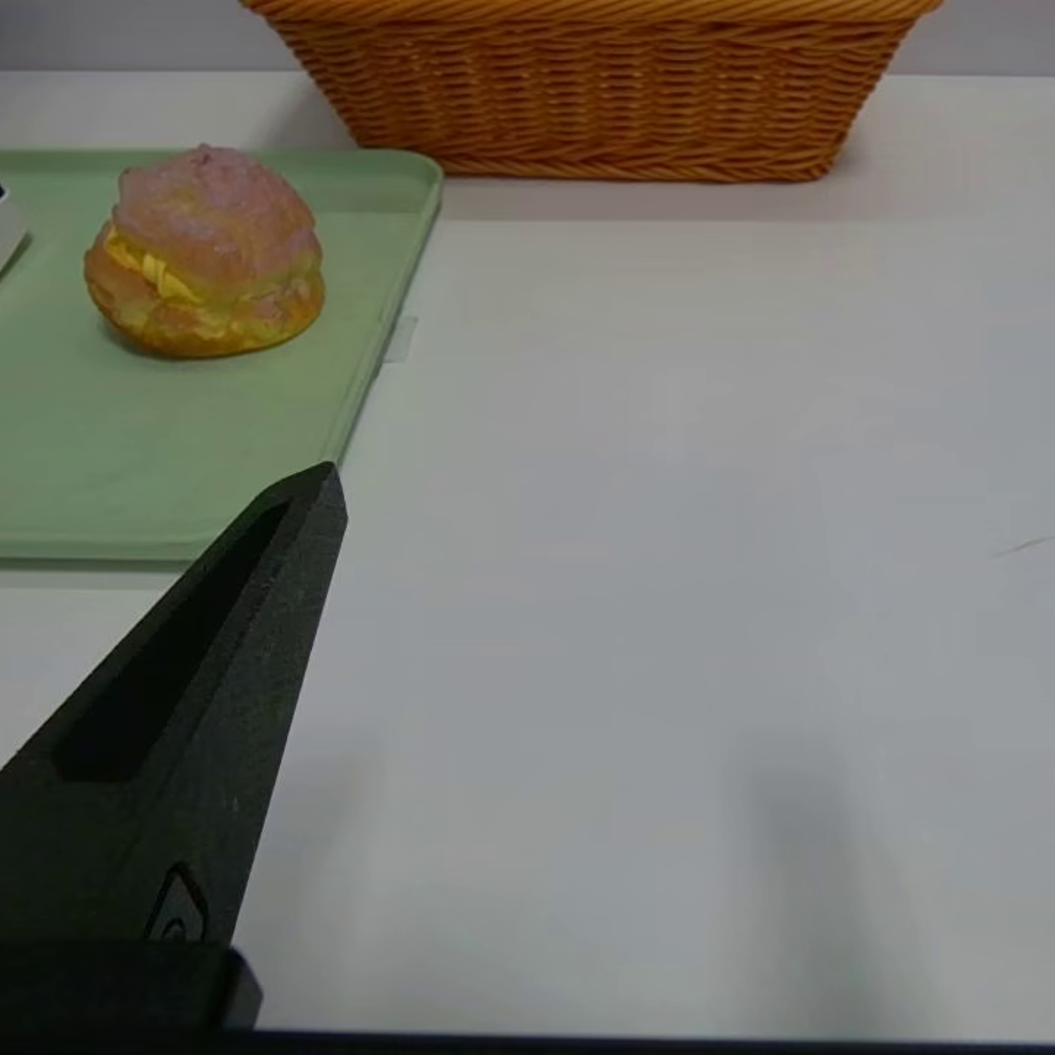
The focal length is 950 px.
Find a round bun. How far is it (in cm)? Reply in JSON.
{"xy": [205, 283], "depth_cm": 31.6}
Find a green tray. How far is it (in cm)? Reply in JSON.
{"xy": [43, 444], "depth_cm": 30.0}
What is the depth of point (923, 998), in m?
0.177
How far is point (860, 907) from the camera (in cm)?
19.1
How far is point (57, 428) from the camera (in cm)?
30.7
